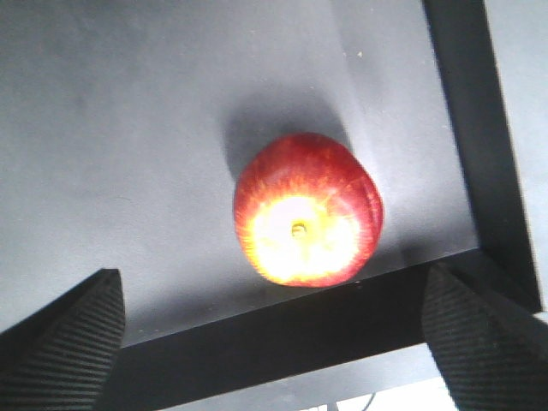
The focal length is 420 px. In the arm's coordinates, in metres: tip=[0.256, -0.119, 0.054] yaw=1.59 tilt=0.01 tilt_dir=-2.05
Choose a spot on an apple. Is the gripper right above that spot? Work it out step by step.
Apple: pixel (309, 205)
Going straight down, the gripper lands at: (275, 206)
Error right in the image ≈ 0.014 m
Error up in the image ≈ 0.002 m
Image right, in the arm's axes = (cos(yaw), sin(yaw)) = (cos(1.59), sin(1.59)) = (-0.019, 1.000)
Image up, in the arm's axes = (-sin(yaw), cos(yaw)) = (-1.000, -0.019)
Move = error right × image right + error up × image up = 0.014 × (-0.019, 1.000) + 0.002 × (-1.000, -0.019) = (-0.002, 0.014) m
New position = tip + move = (0.256, -0.119) + (-0.002, 0.014) = (0.254, -0.105) m
Length of the move = √((-0.002)² + 0.014²) = 0.014 m
Lined up (within 0.02 m)? 0.014 < 0.02, so yes
